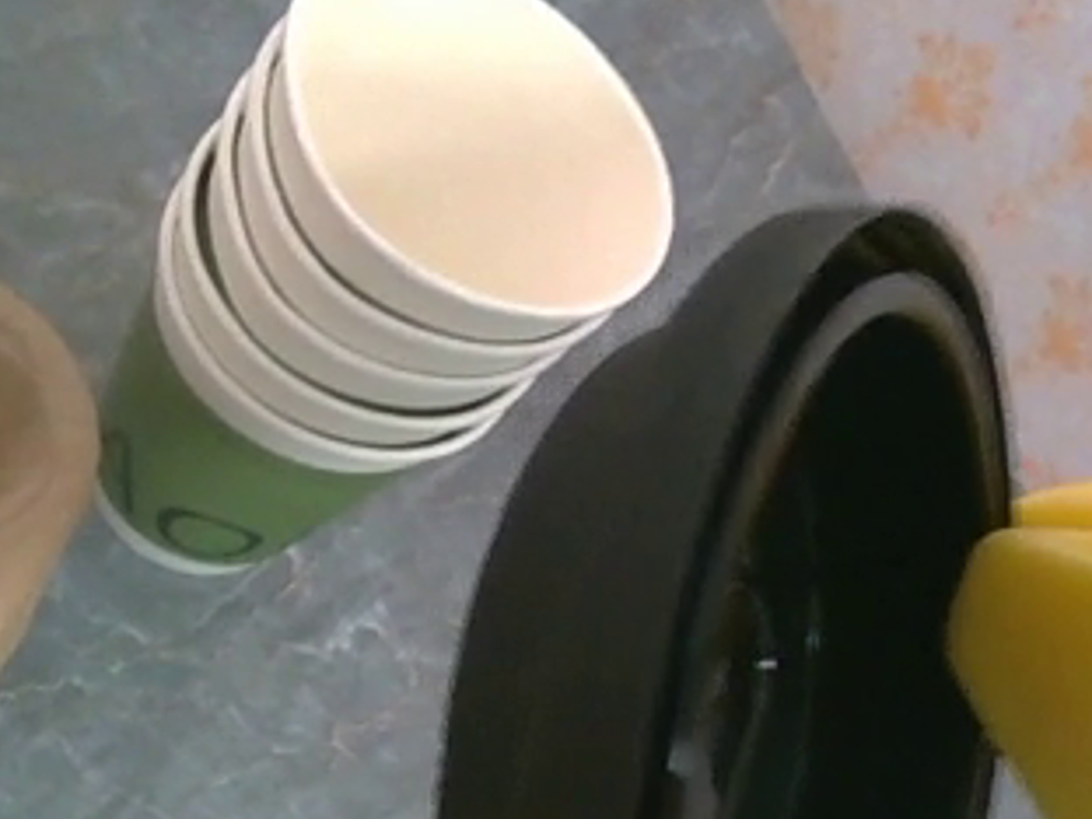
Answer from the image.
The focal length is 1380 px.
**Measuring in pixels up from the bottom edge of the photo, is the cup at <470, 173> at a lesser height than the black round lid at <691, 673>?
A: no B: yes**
A

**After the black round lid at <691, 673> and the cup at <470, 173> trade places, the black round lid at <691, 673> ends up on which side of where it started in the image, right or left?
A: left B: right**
A

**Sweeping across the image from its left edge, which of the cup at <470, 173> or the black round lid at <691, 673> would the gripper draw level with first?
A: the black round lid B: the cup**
B

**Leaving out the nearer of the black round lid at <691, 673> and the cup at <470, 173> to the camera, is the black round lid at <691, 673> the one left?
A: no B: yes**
A

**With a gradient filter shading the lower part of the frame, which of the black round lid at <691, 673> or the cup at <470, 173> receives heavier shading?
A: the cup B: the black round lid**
B

